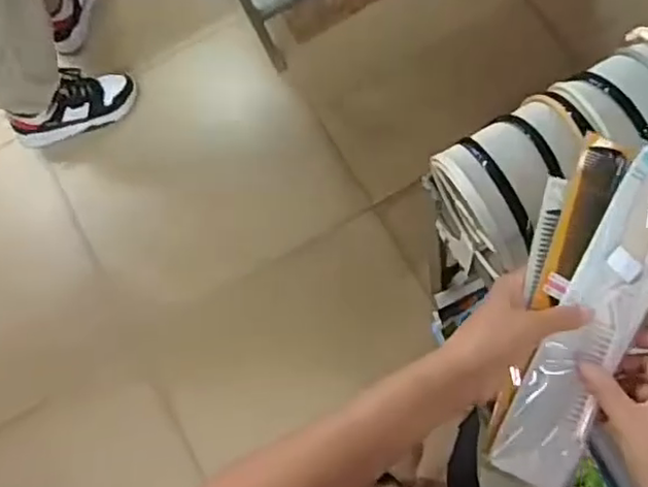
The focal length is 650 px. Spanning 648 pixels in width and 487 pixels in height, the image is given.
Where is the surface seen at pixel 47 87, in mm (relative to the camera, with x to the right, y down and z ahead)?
(-554, -331, 1484)

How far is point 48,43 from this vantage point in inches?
55.99

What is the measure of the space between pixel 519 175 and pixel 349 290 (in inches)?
36.07

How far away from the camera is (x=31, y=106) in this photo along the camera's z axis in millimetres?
1492

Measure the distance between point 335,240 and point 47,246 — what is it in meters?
0.652

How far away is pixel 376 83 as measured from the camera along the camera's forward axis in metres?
1.449

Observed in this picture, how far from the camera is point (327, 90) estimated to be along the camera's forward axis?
1.504m

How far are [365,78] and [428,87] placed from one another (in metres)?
0.158

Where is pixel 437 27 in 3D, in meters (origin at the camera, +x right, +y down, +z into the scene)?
(0.258, -0.474, 1.388)

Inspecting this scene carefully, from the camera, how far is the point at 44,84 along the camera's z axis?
1474 millimetres

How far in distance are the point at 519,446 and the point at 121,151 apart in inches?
53.22

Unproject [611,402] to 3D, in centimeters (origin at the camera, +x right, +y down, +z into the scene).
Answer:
(20.0, 10.9, 42.2)

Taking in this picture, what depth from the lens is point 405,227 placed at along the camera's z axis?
4.585ft

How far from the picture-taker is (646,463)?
15.43 inches

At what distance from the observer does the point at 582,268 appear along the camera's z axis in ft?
1.490

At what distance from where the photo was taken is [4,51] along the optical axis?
4.364 ft
